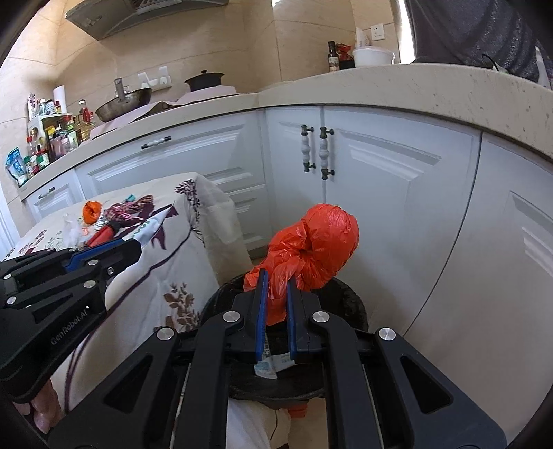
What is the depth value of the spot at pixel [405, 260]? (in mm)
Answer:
311 mm
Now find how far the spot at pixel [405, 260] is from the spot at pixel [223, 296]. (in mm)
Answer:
334 mm
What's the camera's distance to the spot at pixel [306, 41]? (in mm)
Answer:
684 mm
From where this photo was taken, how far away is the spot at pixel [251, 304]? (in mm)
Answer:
88 mm
